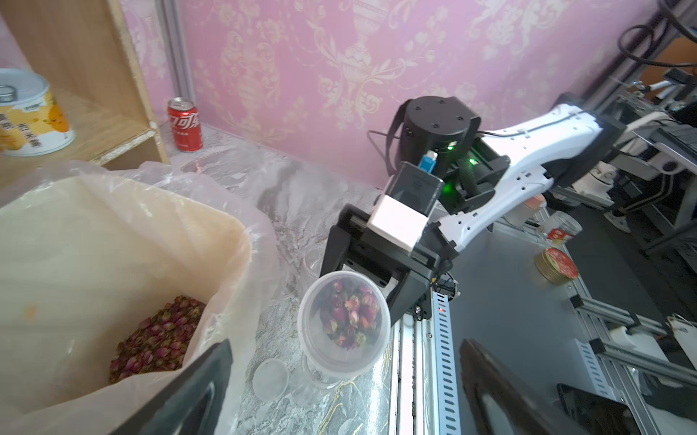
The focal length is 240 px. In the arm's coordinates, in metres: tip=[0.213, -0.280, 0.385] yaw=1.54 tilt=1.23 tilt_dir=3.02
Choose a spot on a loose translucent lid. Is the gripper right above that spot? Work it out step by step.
Loose translucent lid: at (269, 378)
Spot straight below the gripper: (281, 428)
Error right in the image ≈ -0.029 m
Error up in the image ≈ 0.058 m
Image right, in the arm's axes = (cos(yaw), sin(yaw)) = (cos(1.54), sin(1.54)) = (0.031, 1.000)
Image up, in the arm's axes = (-sin(yaw), cos(yaw)) = (-1.000, 0.031)
Move = error right * image right + error up * image up = -0.029 * (0.031, 1.000) + 0.058 * (-1.000, 0.031) = (-0.059, -0.027) m
Goal = tip + move = (0.213, -0.280) + (-0.059, -0.027) = (0.154, -0.307) m
Distance to move = sqrt((-0.059)^2 + (-0.027)^2) = 0.065 m
Lined up (within 0.02 m)? 0.065 >= 0.02, so no
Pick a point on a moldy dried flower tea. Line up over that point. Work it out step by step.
Moldy dried flower tea: at (349, 314)
Spot straight below the gripper: (281, 428)
Error right in the image ≈ 0.013 m
Error up in the image ≈ 0.031 m
Image right, in the arm's axes = (cos(yaw), sin(yaw)) = (cos(1.54), sin(1.54)) = (0.031, 1.000)
Image up, in the arm's axes = (-sin(yaw), cos(yaw)) = (-1.000, 0.031)
Move = error right * image right + error up * image up = 0.013 * (0.031, 1.000) + 0.031 * (-1.000, 0.031) = (-0.031, 0.014) m
Goal = tip + move = (0.213, -0.280) + (-0.031, 0.014) = (0.182, -0.266) m
Distance to move = sqrt((-0.031)^2 + 0.014^2) = 0.034 m
Already lined up (within 0.02 m)? 0.034 >= 0.02, so no
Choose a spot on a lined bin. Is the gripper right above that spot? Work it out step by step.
Lined bin: at (113, 245)
Spot straight below the gripper: (281, 428)
Error right in the image ≈ -0.237 m
Error up in the image ≈ 0.146 m
Image right, in the arm's axes = (cos(yaw), sin(yaw)) = (cos(1.54), sin(1.54)) = (0.031, 1.000)
Image up, in the arm's axes = (-sin(yaw), cos(yaw)) = (-1.000, 0.031)
Move = error right * image right + error up * image up = -0.237 * (0.031, 1.000) + 0.146 * (-1.000, 0.031) = (-0.153, -0.232) m
Goal = tip + move = (0.213, -0.280) + (-0.153, -0.232) = (0.060, -0.512) m
Distance to move = sqrt((-0.153)^2 + (-0.232)^2) = 0.278 m
Lined up (within 0.02 m)? 0.278 >= 0.02, so no
